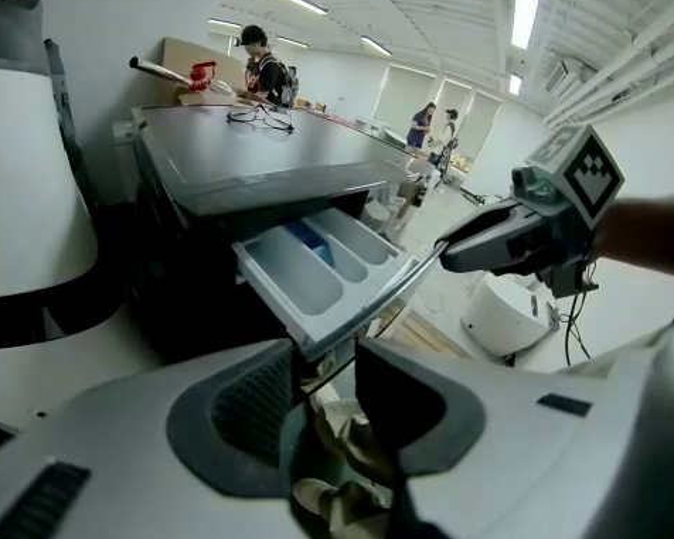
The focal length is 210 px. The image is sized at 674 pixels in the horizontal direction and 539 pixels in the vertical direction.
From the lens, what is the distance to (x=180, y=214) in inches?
5.14

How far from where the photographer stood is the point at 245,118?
0.37 metres

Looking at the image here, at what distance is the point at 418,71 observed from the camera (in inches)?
160.93

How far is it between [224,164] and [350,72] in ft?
22.93

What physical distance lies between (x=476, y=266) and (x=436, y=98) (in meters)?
6.63

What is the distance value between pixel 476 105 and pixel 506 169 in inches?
73.46

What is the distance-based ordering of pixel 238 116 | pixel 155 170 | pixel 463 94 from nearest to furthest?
pixel 155 170 → pixel 238 116 → pixel 463 94

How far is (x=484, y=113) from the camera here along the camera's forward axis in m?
4.03

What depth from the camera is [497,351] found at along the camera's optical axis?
1.57 metres

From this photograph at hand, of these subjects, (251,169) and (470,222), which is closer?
(251,169)

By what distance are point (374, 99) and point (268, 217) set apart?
6.76 metres

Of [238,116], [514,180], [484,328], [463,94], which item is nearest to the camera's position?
[514,180]

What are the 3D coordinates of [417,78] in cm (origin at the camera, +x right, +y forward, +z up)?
(226.5, 420.6, 504.0)

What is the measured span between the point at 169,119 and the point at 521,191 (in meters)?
0.57

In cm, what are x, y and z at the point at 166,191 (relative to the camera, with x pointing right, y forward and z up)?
(-13.9, 13.6, 6.0)

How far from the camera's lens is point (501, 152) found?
410.5 centimetres

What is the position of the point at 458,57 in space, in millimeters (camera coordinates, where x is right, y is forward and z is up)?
(2643, 2806, 4278)

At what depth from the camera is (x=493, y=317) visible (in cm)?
150.5

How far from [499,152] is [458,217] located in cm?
269.2

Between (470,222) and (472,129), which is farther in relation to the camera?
(472,129)

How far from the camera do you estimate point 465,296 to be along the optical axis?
2036mm

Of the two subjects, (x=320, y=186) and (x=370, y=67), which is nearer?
(x=320, y=186)

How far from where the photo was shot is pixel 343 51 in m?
4.22
